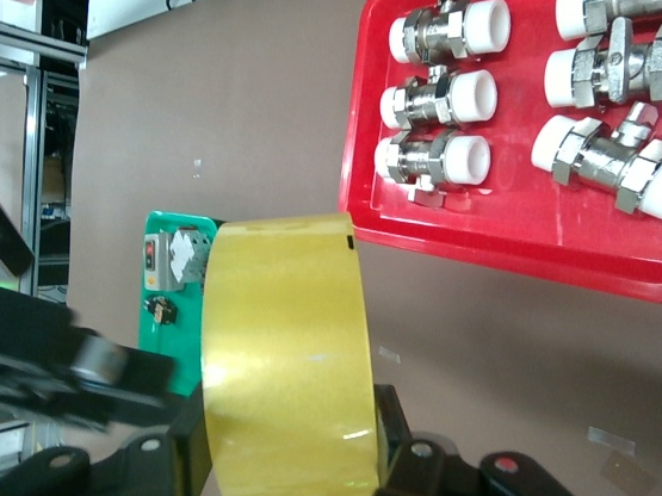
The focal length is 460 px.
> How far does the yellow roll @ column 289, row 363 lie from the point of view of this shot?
The depth is 13.5 cm.
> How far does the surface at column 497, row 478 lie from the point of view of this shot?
The depth is 10.4 cm.
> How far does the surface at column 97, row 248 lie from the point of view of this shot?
The depth is 113.1 cm.
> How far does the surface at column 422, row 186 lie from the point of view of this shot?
The depth is 41.6 cm.
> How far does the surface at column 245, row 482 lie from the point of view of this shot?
The depth is 13.7 cm.
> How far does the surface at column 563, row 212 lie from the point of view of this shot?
The depth is 36.0 cm.
